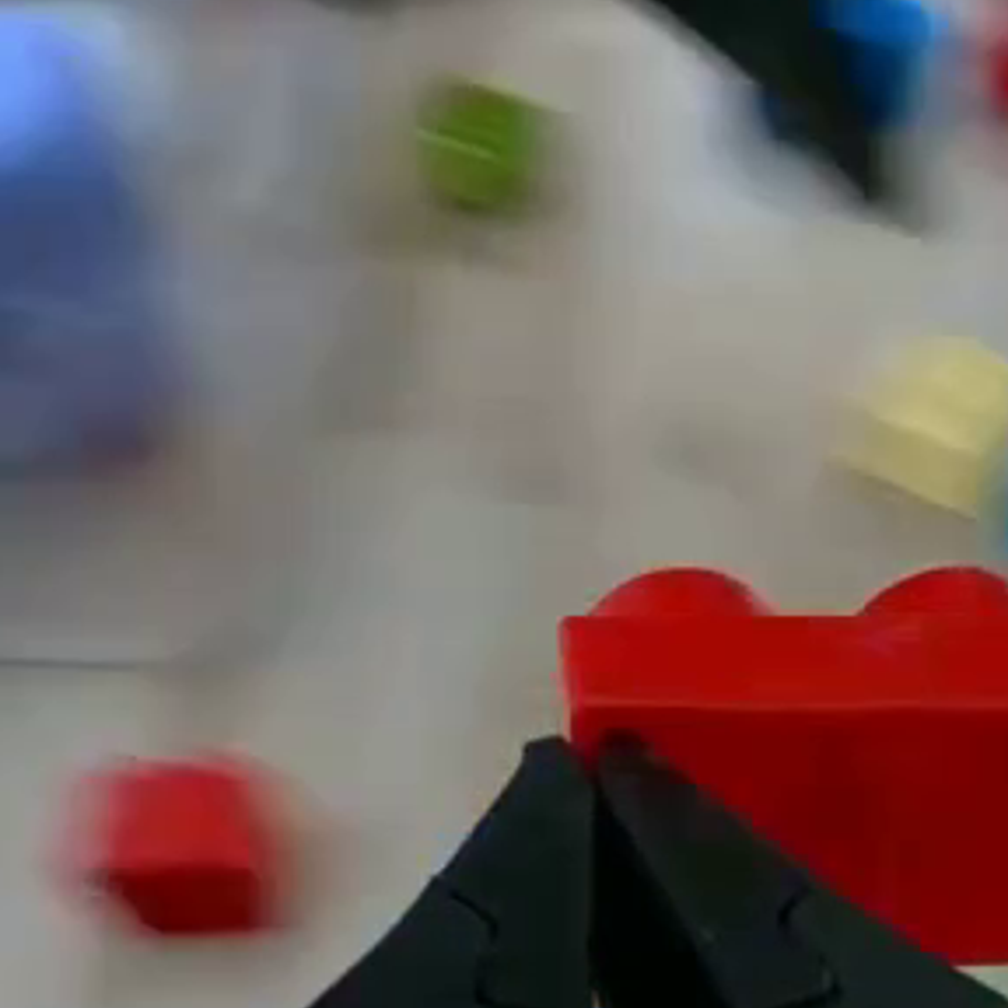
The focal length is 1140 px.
Teleop here, how wide is the small green block located at (484,124) so I can set the jaws? (Unit: m)
Answer: Close to 0.04 m.
Work out how far the small green block located at (484,124) is from the red block located at (981,750). (Unit: m)
Answer: Close to 0.28 m.
Between the red block located at (981,750) and the small green block located at (484,124), what's closest to the camera?
Answer: The closer one is the red block.
